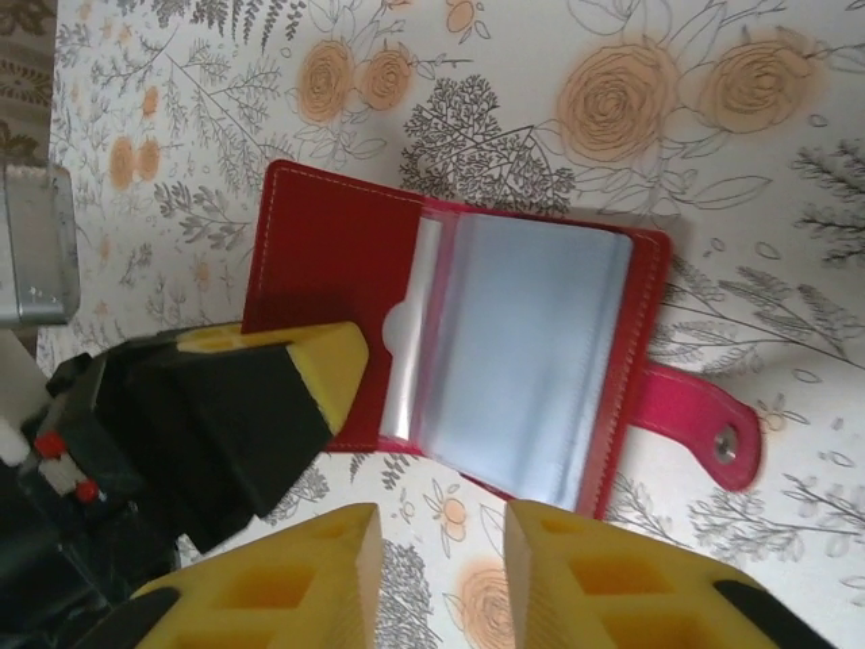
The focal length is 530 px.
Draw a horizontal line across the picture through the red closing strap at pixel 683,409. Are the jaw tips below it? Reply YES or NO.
YES.

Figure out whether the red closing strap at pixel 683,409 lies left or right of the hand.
Right, no doubt.

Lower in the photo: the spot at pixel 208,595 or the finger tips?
The spot at pixel 208,595 is lower in the photo.

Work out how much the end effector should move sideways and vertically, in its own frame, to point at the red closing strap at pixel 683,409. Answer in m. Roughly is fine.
You'd move 0.08 m to the right and 0.02 m down.

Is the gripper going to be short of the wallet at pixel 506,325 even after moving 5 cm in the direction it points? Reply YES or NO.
YES

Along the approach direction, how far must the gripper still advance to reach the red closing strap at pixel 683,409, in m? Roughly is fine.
Close to 0.07 m.

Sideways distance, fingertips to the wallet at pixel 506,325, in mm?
Something like 25 mm to the right.

